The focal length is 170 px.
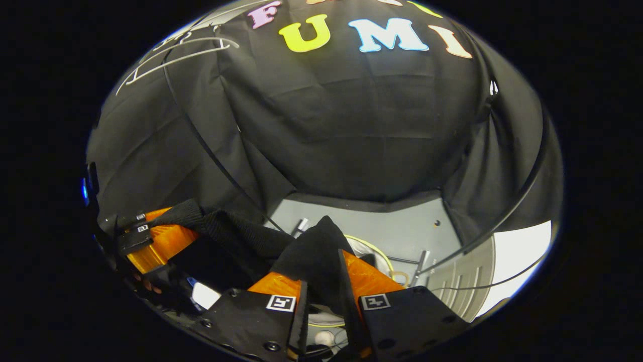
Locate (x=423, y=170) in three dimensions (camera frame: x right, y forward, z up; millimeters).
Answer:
(590, 807, 95)

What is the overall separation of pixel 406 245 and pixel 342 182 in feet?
2.113

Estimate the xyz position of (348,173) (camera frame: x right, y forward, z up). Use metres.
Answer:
(0.159, 0.972, 0.078)

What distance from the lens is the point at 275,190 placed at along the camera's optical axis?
1130 millimetres

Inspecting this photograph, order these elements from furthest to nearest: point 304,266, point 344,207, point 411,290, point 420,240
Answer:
point 344,207
point 420,240
point 304,266
point 411,290

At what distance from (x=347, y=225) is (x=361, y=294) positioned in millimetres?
1060

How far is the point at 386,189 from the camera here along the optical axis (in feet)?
3.254

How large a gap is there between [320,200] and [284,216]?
33.3 centimetres

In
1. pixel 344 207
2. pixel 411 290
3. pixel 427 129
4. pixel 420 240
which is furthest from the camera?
pixel 344 207

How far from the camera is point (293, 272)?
100mm

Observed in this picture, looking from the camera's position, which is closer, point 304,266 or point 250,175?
point 304,266

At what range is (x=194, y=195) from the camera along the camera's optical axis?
67.4 cm

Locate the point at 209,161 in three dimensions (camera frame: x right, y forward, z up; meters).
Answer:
(-0.637, 0.728, 0.151)

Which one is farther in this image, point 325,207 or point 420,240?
point 325,207

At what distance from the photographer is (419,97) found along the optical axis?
20.63 inches

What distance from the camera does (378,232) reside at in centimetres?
100.1

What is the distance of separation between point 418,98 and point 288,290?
2.704 ft

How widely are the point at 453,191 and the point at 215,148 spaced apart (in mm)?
1495

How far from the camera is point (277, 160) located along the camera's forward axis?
102.8cm

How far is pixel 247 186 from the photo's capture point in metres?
0.976

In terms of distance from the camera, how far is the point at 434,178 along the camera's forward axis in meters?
0.843

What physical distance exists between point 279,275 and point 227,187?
95.4 cm

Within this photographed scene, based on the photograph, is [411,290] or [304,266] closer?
[411,290]
